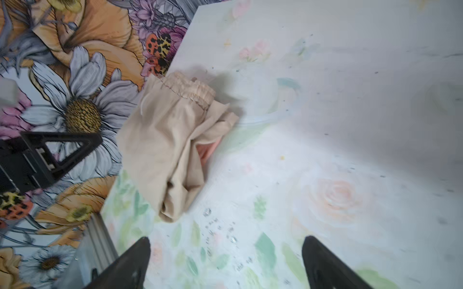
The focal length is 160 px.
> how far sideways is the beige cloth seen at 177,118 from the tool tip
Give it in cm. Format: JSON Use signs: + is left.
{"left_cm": 9.0}
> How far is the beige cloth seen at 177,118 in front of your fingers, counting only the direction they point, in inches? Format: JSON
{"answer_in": 9.4}
